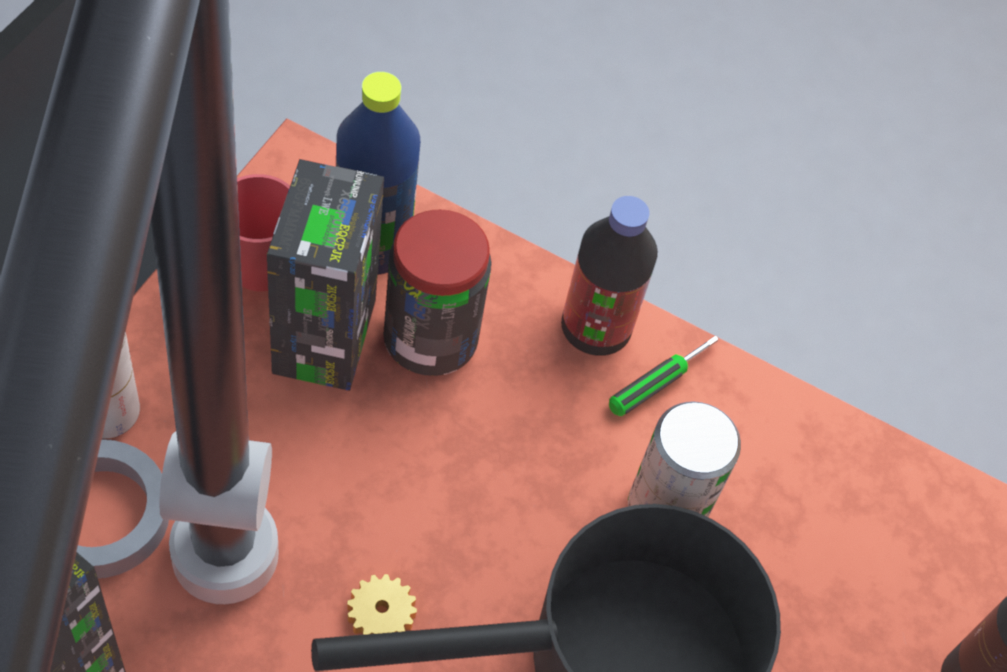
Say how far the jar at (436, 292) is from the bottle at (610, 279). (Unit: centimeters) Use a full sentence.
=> distance from the jar at (436, 292) to the bottle at (610, 279) is roughly 14.3 centimetres
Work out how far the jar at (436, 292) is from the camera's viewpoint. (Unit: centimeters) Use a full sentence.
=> The camera is separated from the jar at (436, 292) by 116.4 centimetres.
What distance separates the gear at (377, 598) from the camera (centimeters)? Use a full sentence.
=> The range from the camera to the gear at (377, 598) is 114.5 centimetres.
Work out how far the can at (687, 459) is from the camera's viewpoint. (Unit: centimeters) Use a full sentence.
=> The camera sees the can at (687, 459) at a depth of 111.4 centimetres.
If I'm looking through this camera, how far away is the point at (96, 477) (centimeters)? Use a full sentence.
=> The point at (96, 477) is at a depth of 118.8 centimetres.
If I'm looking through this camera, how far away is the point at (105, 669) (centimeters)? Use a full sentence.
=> The distance from the camera to the point at (105, 669) is 103.5 centimetres.
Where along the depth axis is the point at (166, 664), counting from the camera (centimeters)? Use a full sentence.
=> The point at (166, 664) sits 111.4 centimetres from the camera.
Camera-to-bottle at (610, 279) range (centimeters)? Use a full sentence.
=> The bottle at (610, 279) appears at a camera distance of 120.3 centimetres.
